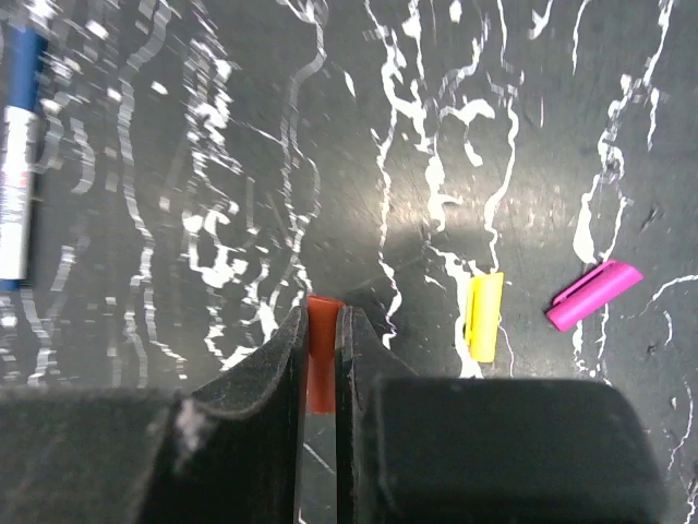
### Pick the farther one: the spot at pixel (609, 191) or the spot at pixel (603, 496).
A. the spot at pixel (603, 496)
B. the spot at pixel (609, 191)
B

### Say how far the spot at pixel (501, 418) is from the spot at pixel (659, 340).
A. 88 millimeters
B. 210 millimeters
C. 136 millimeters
B

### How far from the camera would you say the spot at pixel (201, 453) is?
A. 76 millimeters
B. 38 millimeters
B

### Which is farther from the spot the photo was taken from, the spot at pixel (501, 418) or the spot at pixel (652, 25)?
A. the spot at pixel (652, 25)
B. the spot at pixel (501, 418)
A

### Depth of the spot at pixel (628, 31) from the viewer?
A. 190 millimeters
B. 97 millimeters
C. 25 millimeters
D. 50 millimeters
A

